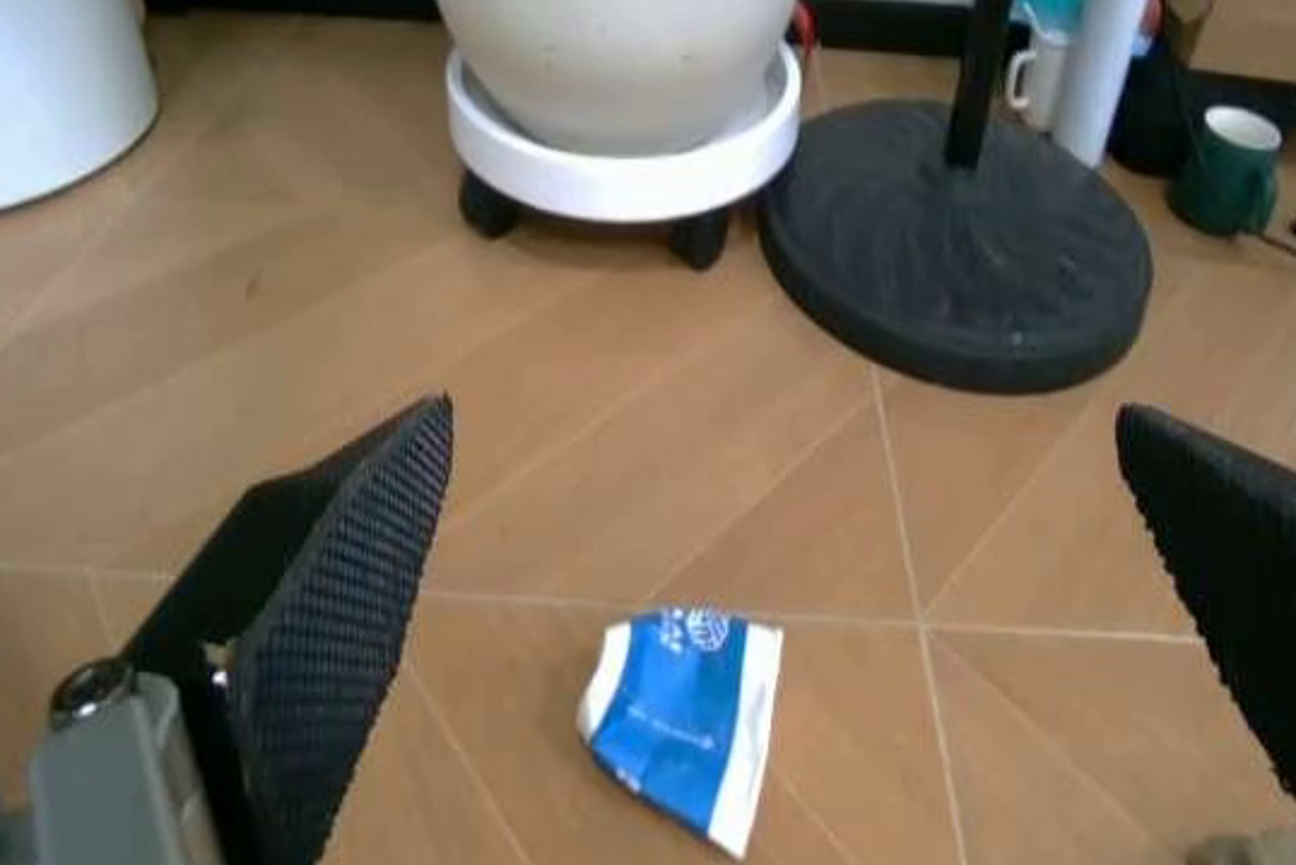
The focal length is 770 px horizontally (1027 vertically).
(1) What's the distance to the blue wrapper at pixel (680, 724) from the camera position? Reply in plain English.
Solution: The blue wrapper at pixel (680, 724) has a depth from the camera of 466 millimetres.
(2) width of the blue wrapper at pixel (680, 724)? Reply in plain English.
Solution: The estimated width of the blue wrapper at pixel (680, 724) is 111 millimetres.
